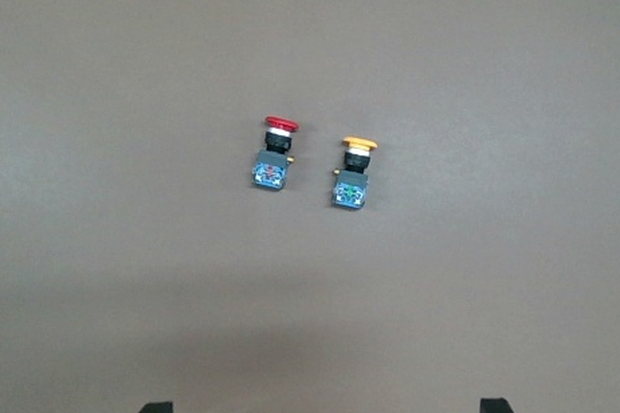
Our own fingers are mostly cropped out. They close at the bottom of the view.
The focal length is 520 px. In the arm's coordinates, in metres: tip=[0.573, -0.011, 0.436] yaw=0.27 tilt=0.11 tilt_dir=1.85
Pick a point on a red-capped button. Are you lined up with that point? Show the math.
Red-capped button: pixel (279, 124)
Where the gripper would land: (349, 268)
Gap right in the picture ≈ -0.074 m
Gap up in the picture ≈ 0.163 m
Picture right, in the arm's axes = (cos(yaw), sin(yaw)) = (cos(0.27), sin(0.27)) = (0.964, 0.267)
Picture up, in the arm's axes = (-sin(yaw), cos(yaw)) = (-0.267, 0.964)
Move = gap right × picture right + gap up × picture up = -0.074 × (0.964, 0.267) + 0.163 × (-0.267, 0.964) = (-0.115, 0.137) m
Target = tip + move = (0.573, -0.011) + (-0.115, 0.137) = (0.458, 0.126) m
Distance to move = √((-0.115)² + 0.137²) = 0.179 m
Lined up (within 0.02 m)? 0.179 ≥ 0.02, so no
